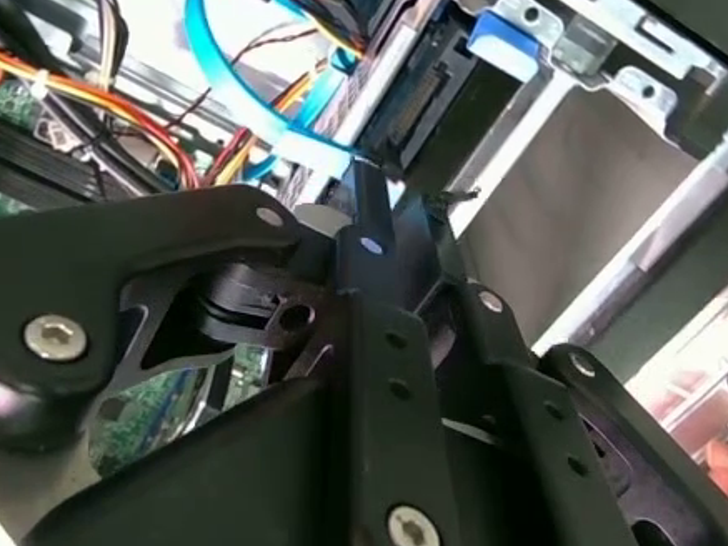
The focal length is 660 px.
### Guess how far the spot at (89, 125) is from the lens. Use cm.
I'd say 24.7 centimetres.

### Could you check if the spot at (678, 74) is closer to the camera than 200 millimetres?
Yes

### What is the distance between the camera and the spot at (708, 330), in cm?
Around 40.5 centimetres.

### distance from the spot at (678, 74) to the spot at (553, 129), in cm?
It comes to 15.0 centimetres.

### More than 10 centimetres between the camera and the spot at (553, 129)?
Yes

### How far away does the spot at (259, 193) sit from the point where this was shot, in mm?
The spot at (259, 193) sits about 118 millimetres away.

